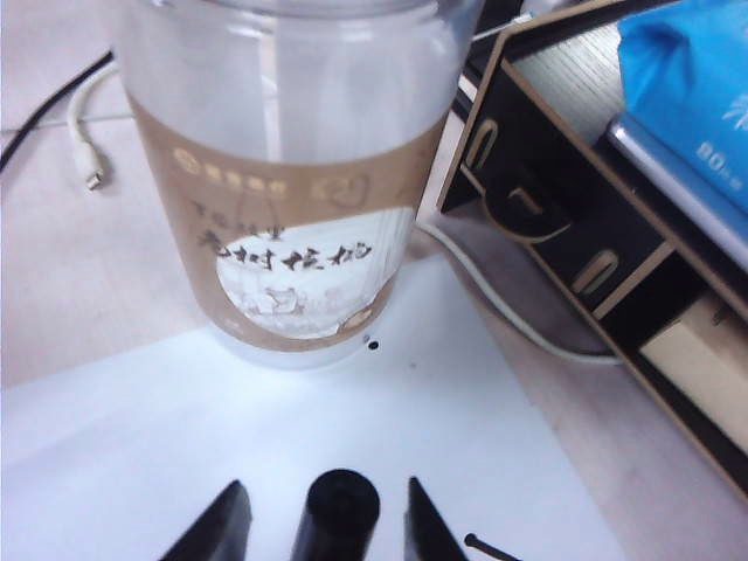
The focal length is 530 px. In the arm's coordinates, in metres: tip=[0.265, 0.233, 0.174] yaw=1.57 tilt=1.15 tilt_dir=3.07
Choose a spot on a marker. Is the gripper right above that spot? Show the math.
Marker: at (337, 514)
Where the gripper would land: (326, 498)
Error right in the image ≈ 0.002 m
Error up in the image ≈ -0.003 m
Image right, in the arm's axes = (cos(yaw), sin(yaw)) = (cos(1.57), sin(1.57)) = (0.001, 1.000)
Image up, in the arm's axes = (-sin(yaw), cos(yaw)) = (-1.000, 0.001)
Move = error right × image right + error up × image up = 0.002 × (0.001, 1.000) + (-0.003) × (-1.000, 0.001) = (0.003, 0.002) m
Goal = tip + move = (0.265, 0.233) + (0.003, 0.002) = (0.268, 0.235) m
Distance to move = √(0.003² + 0.002²) = 0.004 m
Lined up (within 0.02 m)? 0.004 < 0.02, so yes
